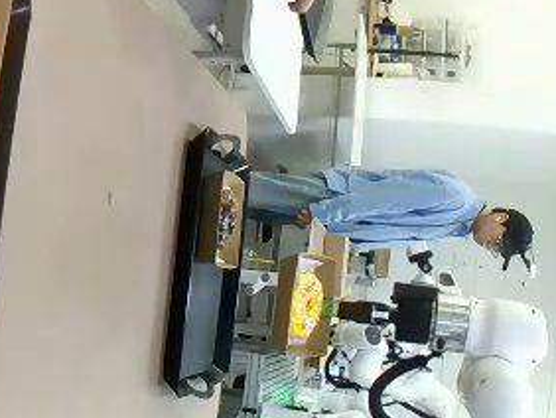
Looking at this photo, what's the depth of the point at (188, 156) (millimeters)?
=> about 1007 millimeters
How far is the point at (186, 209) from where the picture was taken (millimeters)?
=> about 997 millimeters
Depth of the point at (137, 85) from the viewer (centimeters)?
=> about 80.8 centimeters
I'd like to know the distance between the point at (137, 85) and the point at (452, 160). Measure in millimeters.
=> about 4381 millimeters
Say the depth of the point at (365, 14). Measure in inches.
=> about 193.1 inches
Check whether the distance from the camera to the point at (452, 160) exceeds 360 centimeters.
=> yes
